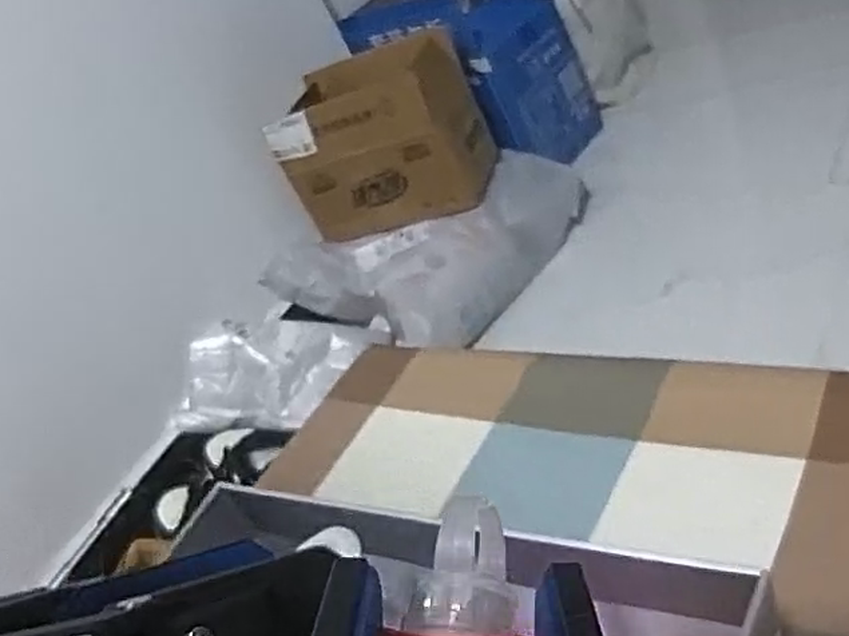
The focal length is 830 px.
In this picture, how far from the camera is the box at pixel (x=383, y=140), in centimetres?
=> About 109.0 cm.
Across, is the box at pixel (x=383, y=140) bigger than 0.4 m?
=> No
